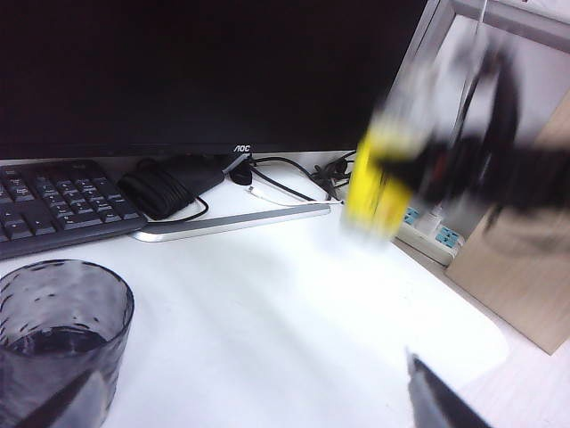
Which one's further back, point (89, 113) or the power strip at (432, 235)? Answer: The power strip at (432, 235)
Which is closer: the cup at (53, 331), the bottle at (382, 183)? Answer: The cup
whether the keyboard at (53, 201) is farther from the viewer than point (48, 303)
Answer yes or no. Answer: Yes
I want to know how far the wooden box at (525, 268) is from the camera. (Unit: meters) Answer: 0.614 meters
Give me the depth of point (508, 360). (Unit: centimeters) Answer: 48.2 centimeters
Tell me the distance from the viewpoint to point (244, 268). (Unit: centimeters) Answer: 45.7 centimeters
